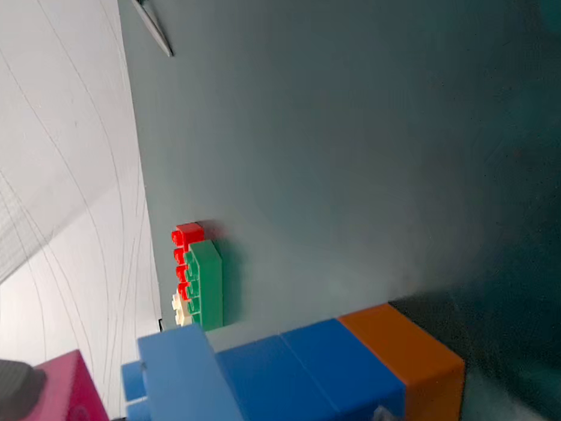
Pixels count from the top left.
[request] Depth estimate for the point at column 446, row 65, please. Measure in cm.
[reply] approx. 10.3 cm
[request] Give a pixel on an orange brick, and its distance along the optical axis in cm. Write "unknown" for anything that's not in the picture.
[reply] column 424, row 376, 10.3 cm
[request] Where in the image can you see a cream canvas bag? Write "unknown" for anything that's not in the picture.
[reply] unknown
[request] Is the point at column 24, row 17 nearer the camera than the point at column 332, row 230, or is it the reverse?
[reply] the point at column 332, row 230
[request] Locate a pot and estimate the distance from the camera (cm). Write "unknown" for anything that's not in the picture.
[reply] unknown
